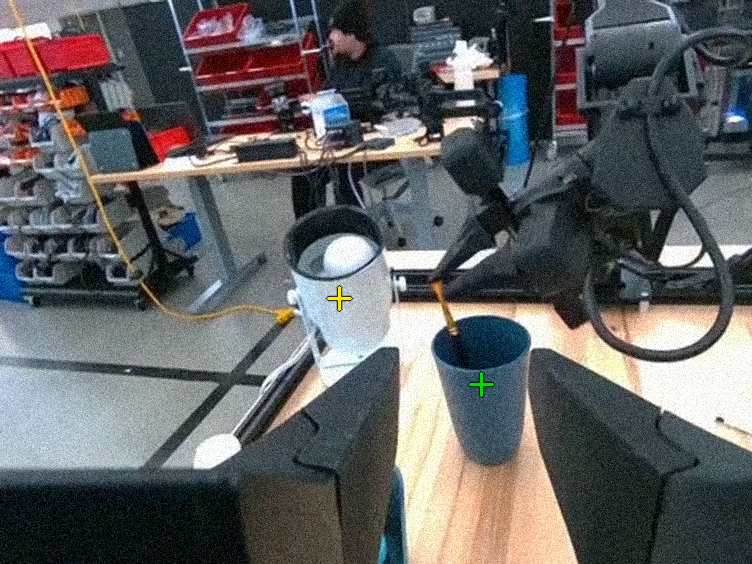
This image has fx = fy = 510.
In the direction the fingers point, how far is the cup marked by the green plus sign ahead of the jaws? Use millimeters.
267 mm

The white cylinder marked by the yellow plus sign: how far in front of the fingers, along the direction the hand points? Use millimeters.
391 mm

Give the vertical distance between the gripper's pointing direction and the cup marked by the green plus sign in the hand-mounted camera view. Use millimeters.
down by 162 mm

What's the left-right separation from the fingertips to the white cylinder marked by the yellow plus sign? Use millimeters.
left by 96 mm

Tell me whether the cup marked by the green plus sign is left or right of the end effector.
right

